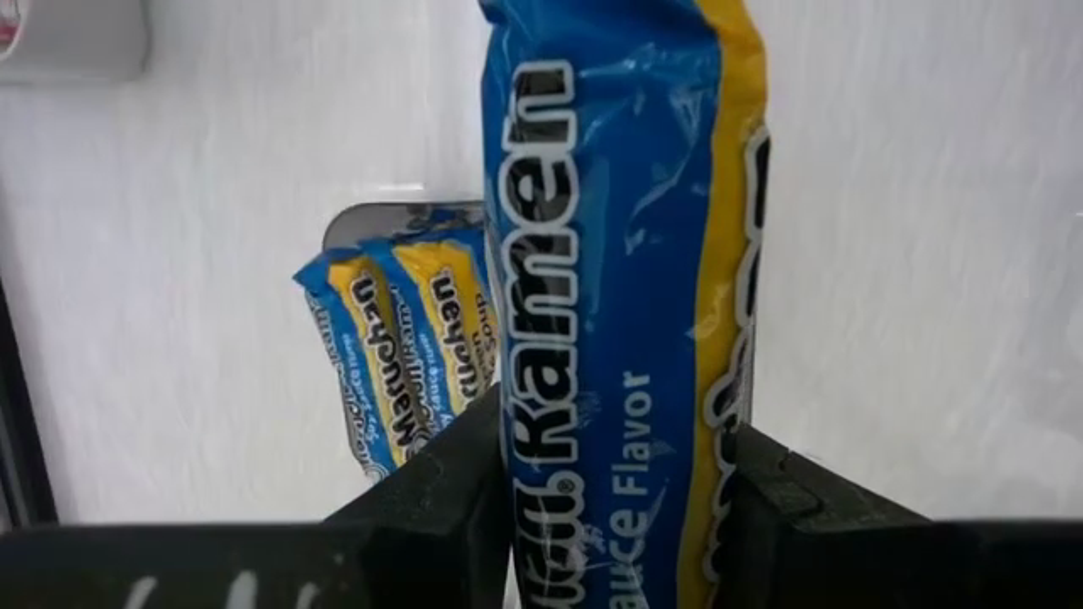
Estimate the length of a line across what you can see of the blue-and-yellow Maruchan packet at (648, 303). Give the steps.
True size ≈ 3.1 cm
Edges: (500, 305), (754, 302)
Size in the image = sqrt((754 - 500)^2 + (305 - 302)^2) = 254 px
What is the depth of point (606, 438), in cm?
6.6
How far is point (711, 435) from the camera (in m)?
0.067
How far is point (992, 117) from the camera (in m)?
0.294
